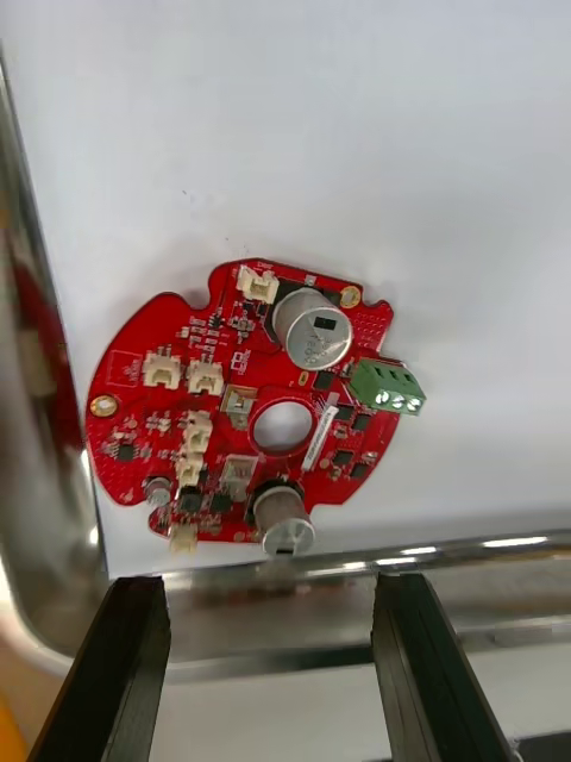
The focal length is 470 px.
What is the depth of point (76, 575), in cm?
14.7
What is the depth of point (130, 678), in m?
0.079
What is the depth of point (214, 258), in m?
0.121
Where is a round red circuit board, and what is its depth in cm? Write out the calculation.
Pixel: (214, 405)
Edges: (148, 526), (340, 280)
Span in pixels = sqrt((340 - 148)^2 + (526 - 280)^2) = 312 px
Physical span: about 9.1 cm
Distance from the camera = focal length * physical span / span in pixels = 470 * 9.1 / 312 = 13.7 cm
